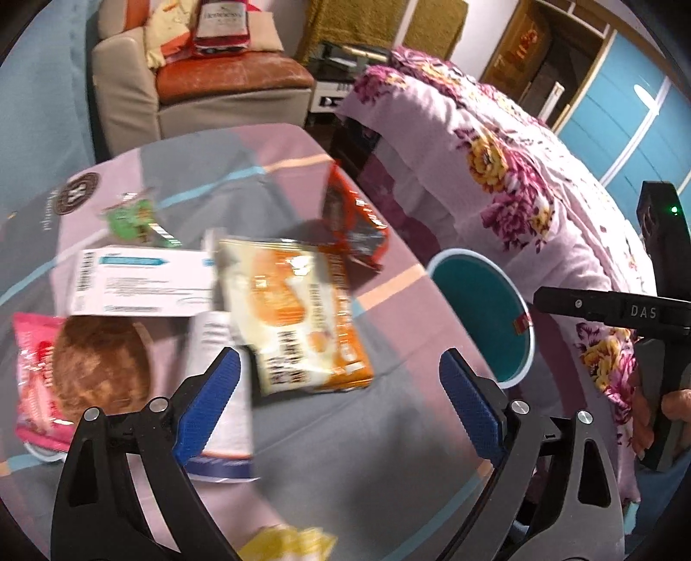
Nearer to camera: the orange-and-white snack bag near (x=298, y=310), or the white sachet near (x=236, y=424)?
The white sachet.

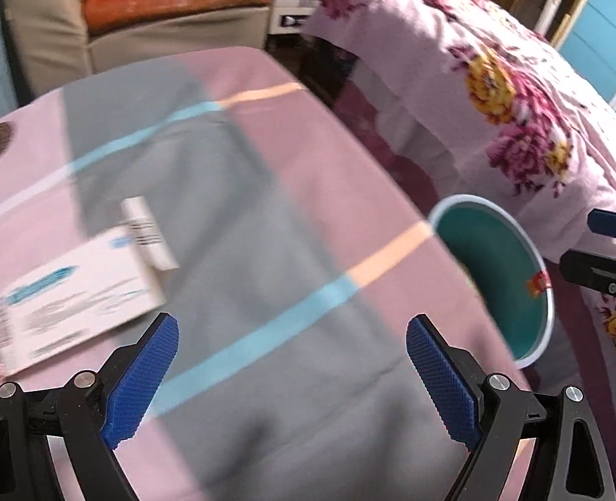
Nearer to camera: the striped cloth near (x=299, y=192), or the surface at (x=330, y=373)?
The surface at (x=330, y=373).

